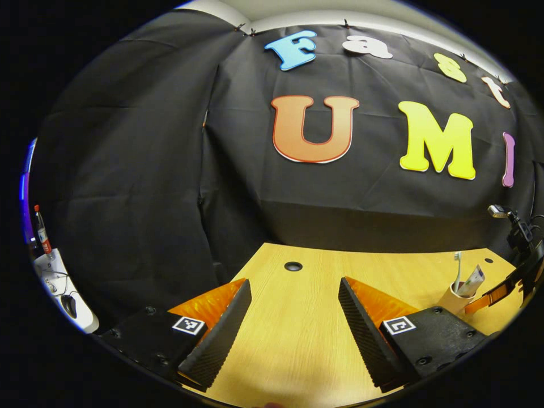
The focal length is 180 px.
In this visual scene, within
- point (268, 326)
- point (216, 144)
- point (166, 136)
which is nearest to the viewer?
point (268, 326)

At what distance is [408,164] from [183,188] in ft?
2.619

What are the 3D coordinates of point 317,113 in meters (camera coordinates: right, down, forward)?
(0.149, -0.368, 0.546)

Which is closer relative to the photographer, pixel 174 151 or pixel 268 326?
pixel 268 326

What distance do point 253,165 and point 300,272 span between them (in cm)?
42.6

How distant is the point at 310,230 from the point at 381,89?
671mm

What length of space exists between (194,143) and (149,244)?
1.435ft

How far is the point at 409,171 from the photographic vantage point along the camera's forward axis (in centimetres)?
46.8

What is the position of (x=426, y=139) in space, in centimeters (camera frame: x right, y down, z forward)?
(52.7, -26.6, 41.5)

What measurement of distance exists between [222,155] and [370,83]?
2.151ft

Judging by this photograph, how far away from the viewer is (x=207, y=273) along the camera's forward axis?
0.698m

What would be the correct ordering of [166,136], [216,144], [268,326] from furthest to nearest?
[216,144] → [166,136] → [268,326]

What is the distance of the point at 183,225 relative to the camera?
0.611 meters

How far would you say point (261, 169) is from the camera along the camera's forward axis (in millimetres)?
618

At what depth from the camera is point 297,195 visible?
1.945ft

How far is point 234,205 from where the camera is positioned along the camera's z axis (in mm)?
669

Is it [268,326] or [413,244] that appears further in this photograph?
[413,244]

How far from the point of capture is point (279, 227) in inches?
25.16

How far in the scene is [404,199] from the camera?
0.486m

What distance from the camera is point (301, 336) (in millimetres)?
239

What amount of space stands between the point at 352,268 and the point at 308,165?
0.401 metres

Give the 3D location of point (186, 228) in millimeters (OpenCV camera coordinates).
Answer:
(-326, 102, 621)

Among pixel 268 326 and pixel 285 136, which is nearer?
pixel 268 326
